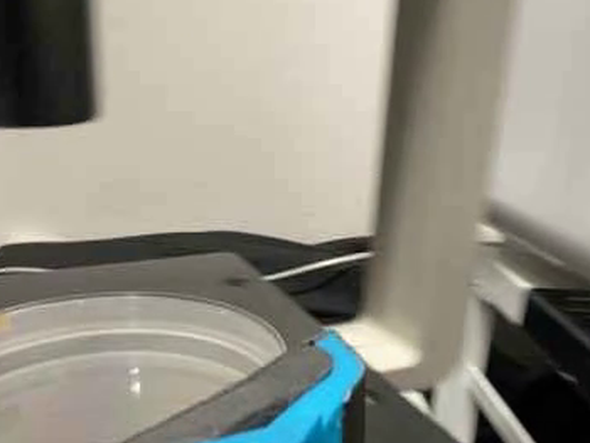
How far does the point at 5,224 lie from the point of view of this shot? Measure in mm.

~876 millimetres

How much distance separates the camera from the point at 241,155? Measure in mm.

~915 millimetres

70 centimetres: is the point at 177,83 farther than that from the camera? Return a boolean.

True

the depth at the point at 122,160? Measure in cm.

~88.6 centimetres

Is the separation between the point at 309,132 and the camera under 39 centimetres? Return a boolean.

False

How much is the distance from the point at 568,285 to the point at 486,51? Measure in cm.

~19.6 centimetres

